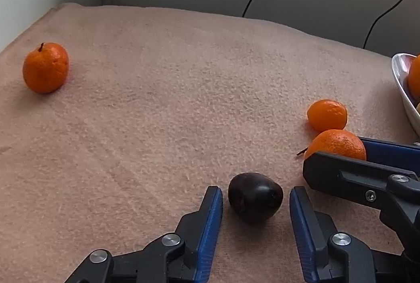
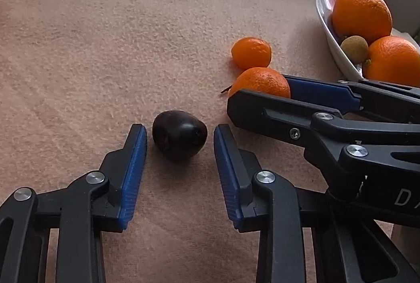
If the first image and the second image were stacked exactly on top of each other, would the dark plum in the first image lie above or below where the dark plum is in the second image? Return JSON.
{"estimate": "below"}
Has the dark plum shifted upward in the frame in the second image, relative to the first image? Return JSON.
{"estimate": "yes"}
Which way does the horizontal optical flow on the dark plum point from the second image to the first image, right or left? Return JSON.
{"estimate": "right"}
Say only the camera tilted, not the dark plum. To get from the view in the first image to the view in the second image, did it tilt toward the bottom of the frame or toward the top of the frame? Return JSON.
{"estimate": "toward the bottom of the frame"}
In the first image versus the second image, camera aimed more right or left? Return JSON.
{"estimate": "left"}
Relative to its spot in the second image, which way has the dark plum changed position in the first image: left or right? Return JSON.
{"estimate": "right"}
